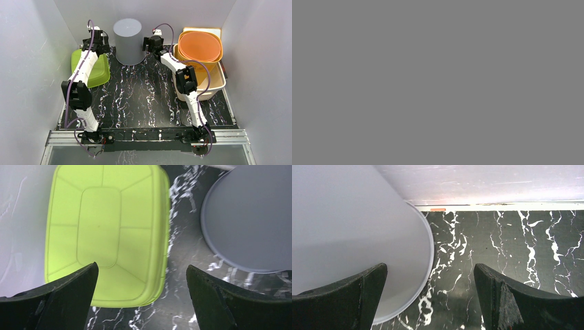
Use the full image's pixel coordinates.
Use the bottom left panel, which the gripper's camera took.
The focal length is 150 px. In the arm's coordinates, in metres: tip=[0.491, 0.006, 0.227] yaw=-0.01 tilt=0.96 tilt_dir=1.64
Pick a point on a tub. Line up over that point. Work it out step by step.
Tub: at (103, 233)
Spot straight below the gripper: (150, 264)
Gap right in the picture ≈ -0.094 m
Gap up in the picture ≈ 0.059 m
Picture right, in the arm's axes = (cos(yaw), sin(yaw)) = (cos(-0.01), sin(-0.01)) = (1.000, -0.010)
Picture up, in the arm's axes = (-sin(yaw), cos(yaw)) = (0.010, 1.000)
Move = gap right × picture right + gap up × picture up = -0.094 × (1.000, -0.010) + 0.059 × (0.010, 1.000) = (-0.093, 0.060) m
New position = tip + move = (0.491, 0.006) + (-0.093, 0.060) = (0.398, 0.066) m
Length of the move = √((-0.093)² + 0.060²) = 0.111 m
Lined up before the move (within 0.02 m)? 0.111 ≥ 0.02, so no
